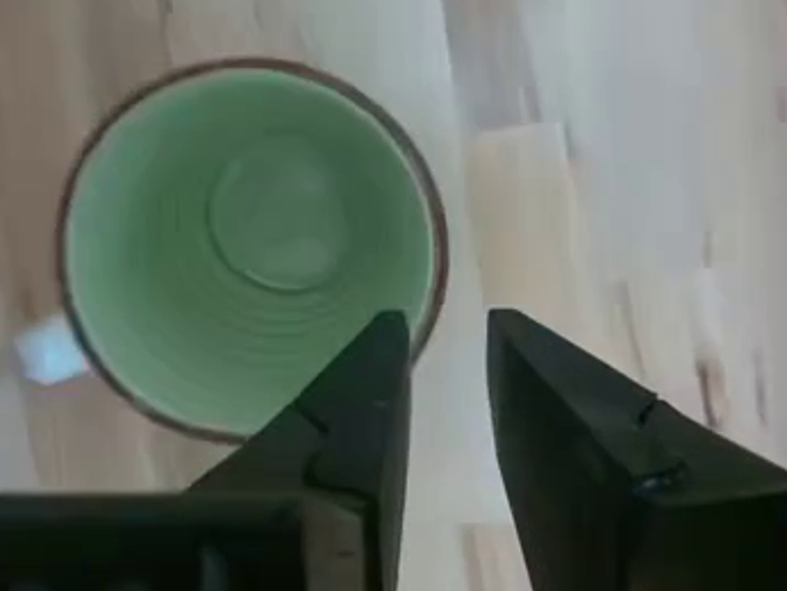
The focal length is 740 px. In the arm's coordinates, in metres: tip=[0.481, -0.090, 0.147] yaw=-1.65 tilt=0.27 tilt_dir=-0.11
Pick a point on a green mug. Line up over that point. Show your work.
Green mug: pixel (253, 230)
Spot straight below the gripper: (400, 220)
Offset right in the picture: about -0.051 m
Offset up in the picture: about -0.002 m
Picture right, in the arm's axes = (cos(yaw), sin(yaw)) = (cos(-1.65), sin(-1.65)) = (-0.079, -0.997)
Picture up, in the arm's axes = (-sin(yaw), cos(yaw)) = (0.997, -0.079)
Move = offset right * picture right + offset up * picture up = -0.051 * (-0.079, -0.997) + (-0.002) * (0.997, -0.079) = (0.002, 0.051) m
Goal = tip + move = (0.481, -0.090) + (0.002, 0.051) = (0.483, -0.039) m
Length of the move = sqrt(0.002^2 + 0.051^2) = 0.051 m
Lined up already (within 0.02 m)? 0.051 >= 0.02, so no
